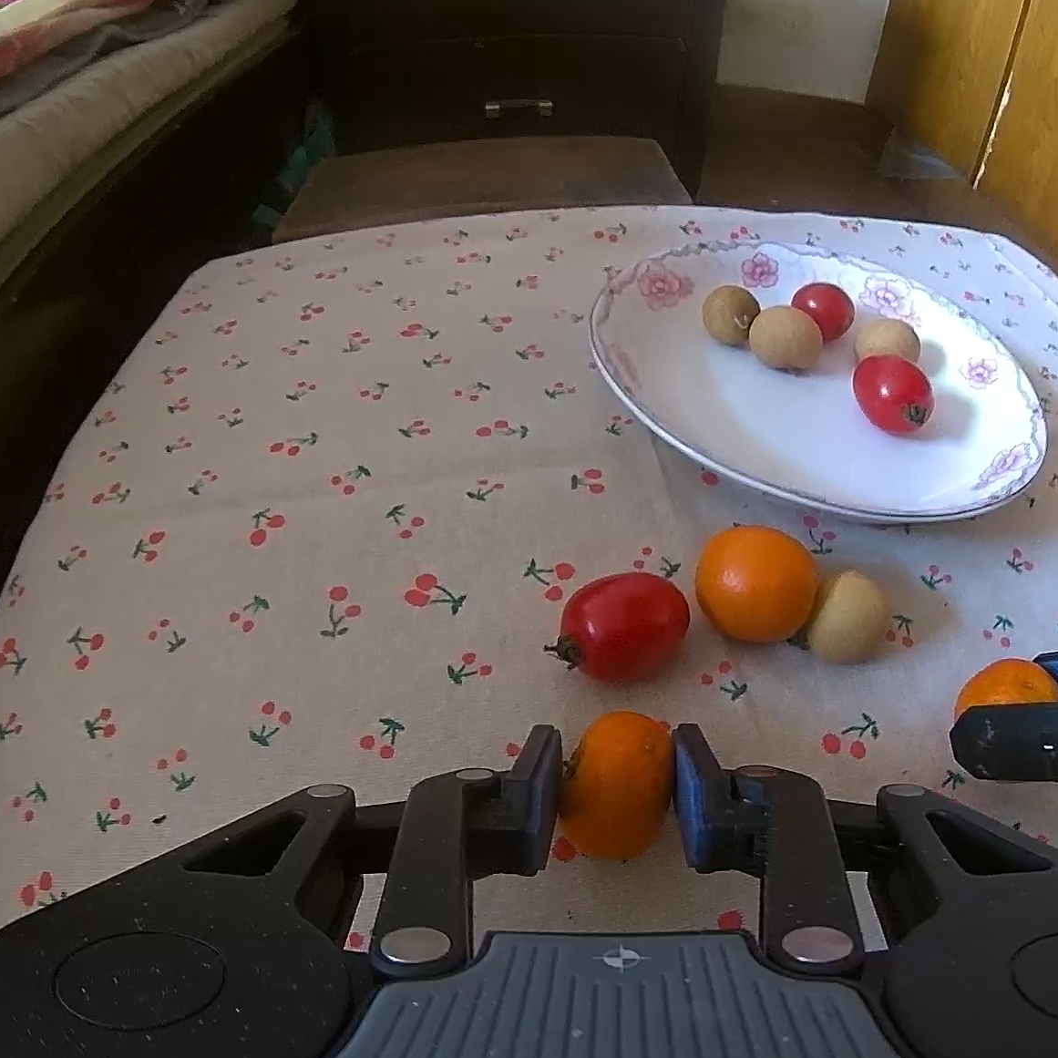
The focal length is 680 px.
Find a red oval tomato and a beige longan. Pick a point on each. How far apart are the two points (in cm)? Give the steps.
Red oval tomato: pixel (624, 627), depth ≈ 17.5 cm
Beige longan: pixel (848, 613), depth ≈ 18.4 cm
Difference across the image ≈ 6.3 cm
Depth difference = 18.4 - 17.5 = 0.9 cm
Distance = √(difference across the image² + depth difference²) = √(6.3² + 0.9²) = 6.4 cm
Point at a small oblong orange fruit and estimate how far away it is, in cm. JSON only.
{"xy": [617, 785], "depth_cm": 13.7}
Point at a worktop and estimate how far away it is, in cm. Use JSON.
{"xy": [303, 517], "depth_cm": 21.3}
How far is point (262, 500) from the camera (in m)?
0.215
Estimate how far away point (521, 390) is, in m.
0.263
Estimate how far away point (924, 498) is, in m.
0.229
